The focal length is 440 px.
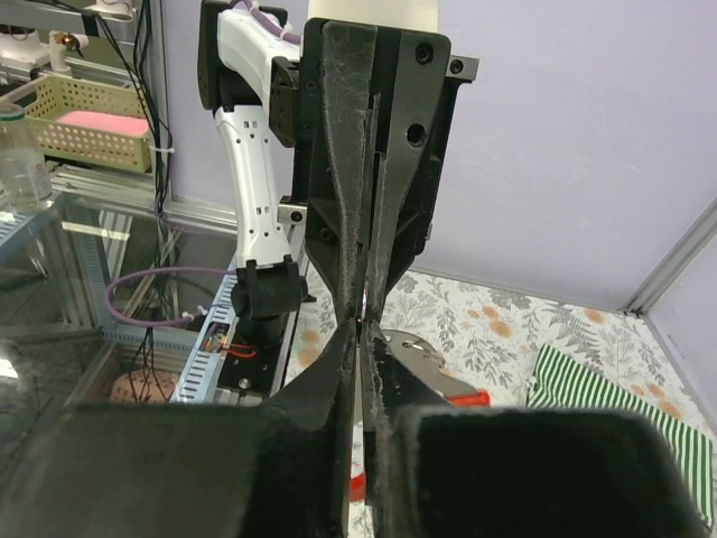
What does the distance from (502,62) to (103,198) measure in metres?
0.736

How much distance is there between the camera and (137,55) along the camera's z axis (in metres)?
0.666

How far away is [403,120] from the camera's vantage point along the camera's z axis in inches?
6.81

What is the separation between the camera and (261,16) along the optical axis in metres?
0.423

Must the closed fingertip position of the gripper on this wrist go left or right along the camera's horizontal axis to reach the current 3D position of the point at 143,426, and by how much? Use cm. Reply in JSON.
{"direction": "left", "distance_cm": 1.6}

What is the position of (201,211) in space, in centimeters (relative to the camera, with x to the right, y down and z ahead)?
(-31.2, -12.2, 84.7)

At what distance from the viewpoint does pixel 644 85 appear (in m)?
0.684

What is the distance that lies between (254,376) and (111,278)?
0.297 metres

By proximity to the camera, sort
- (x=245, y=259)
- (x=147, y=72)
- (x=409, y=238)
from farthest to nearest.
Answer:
1. (x=147, y=72)
2. (x=245, y=259)
3. (x=409, y=238)

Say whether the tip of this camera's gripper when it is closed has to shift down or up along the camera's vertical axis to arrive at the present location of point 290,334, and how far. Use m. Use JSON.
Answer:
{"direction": "down", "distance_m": 0.073}

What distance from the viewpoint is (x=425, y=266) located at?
0.927m

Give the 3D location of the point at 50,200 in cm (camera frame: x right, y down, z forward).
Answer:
(-54.4, -12.9, 75.7)

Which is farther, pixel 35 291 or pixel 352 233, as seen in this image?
pixel 35 291

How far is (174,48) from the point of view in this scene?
68.2cm

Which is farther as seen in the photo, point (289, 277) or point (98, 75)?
point (98, 75)

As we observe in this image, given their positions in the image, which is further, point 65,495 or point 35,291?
point 35,291

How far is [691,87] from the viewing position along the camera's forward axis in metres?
0.683

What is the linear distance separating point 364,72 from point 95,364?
558mm

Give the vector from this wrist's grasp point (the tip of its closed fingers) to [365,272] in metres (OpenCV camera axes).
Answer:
(0.002, -0.019, 0.006)

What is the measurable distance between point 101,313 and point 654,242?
3.270 feet

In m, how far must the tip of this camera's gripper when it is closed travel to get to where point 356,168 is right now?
0.061

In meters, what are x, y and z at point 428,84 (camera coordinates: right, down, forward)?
(0.026, -0.075, 0.174)

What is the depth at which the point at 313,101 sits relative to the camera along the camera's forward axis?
19.3 centimetres

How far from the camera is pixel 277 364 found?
2.003 ft

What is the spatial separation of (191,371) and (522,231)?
65.1 centimetres

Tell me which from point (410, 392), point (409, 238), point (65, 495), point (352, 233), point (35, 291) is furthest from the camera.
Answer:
point (35, 291)

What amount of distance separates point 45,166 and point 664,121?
102.8 cm
